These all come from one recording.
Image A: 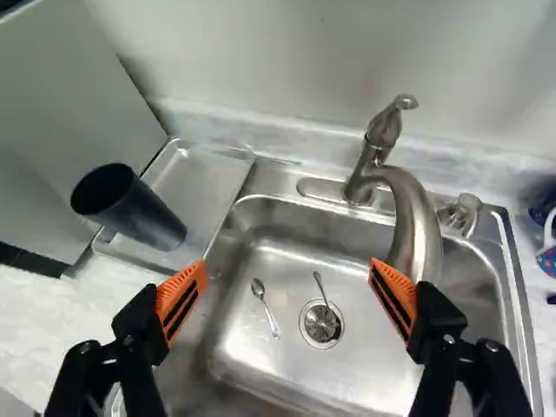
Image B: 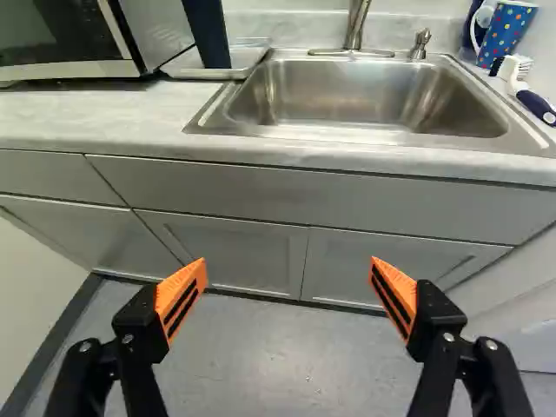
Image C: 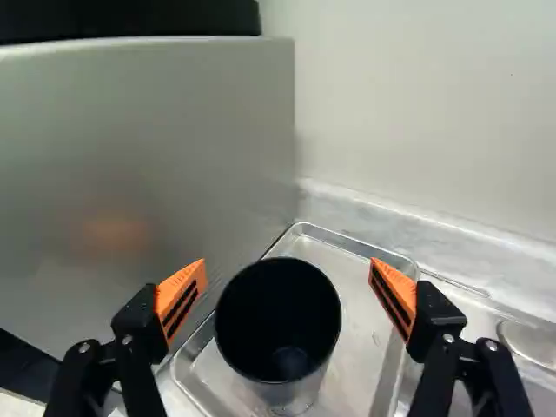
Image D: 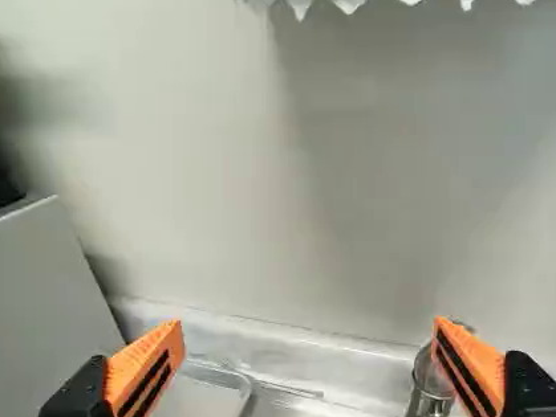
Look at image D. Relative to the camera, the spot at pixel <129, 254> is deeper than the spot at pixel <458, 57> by 25cm.
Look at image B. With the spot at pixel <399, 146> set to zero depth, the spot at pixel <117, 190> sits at 15cm.
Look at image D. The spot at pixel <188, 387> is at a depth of 50cm.
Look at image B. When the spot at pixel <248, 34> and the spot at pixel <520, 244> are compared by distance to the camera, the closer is the spot at pixel <520, 244>.
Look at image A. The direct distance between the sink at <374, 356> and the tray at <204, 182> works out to 57cm.
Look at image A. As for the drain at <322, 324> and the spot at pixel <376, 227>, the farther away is the drain at <322, 324>.
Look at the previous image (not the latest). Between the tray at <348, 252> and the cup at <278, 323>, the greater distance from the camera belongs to the tray.
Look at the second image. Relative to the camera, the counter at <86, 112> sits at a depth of 44cm.
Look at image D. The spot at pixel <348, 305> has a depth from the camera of 43cm.
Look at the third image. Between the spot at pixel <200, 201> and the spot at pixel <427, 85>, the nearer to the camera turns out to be the spot at pixel <200, 201>.
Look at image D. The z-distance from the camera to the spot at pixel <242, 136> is 39cm.
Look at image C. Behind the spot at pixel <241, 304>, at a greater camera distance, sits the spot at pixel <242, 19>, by 5cm.
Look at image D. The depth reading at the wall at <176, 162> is 44cm.
